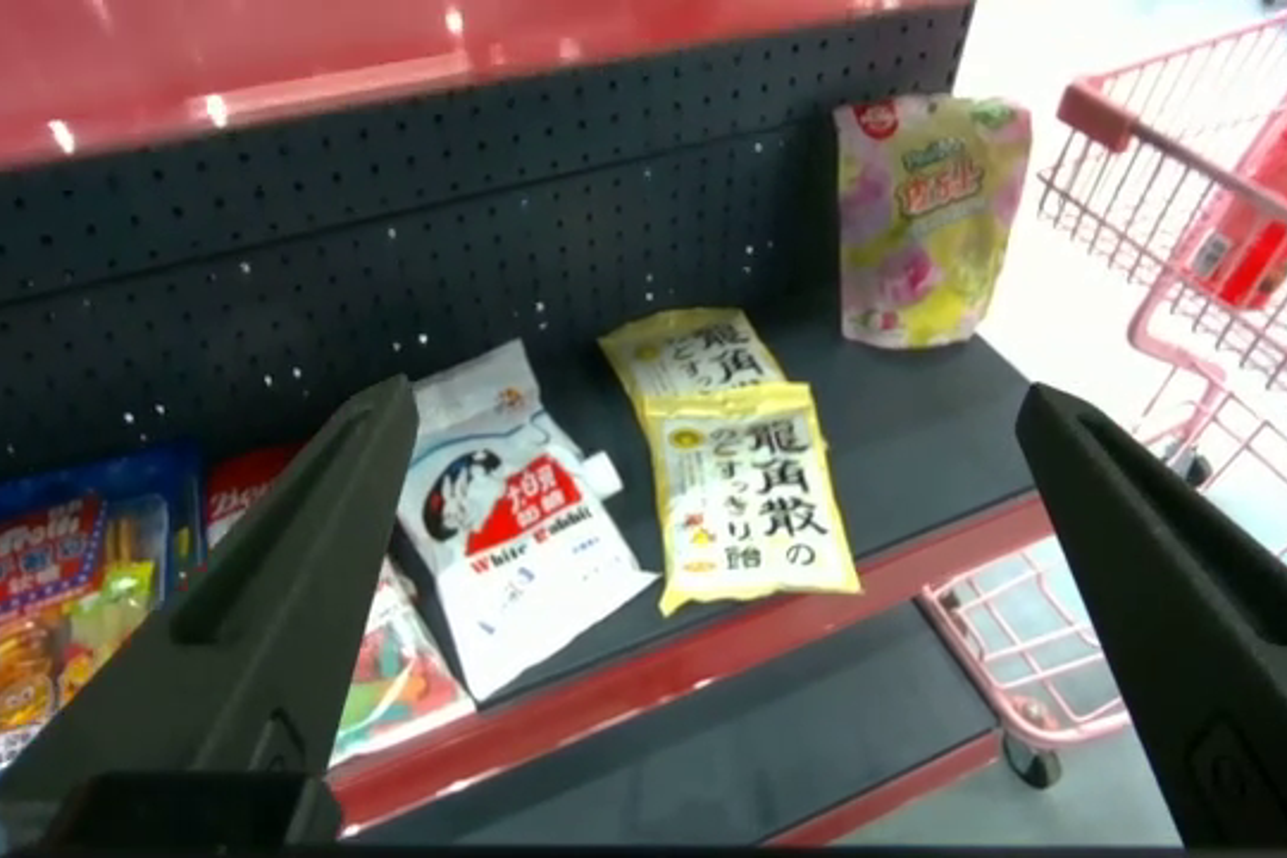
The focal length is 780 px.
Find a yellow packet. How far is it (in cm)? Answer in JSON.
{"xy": [751, 527], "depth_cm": 52.9}
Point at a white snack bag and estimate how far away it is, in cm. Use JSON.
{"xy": [518, 544], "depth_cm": 50.7}
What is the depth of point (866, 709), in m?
0.875
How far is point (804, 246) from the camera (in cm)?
70.6
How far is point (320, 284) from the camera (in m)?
0.558
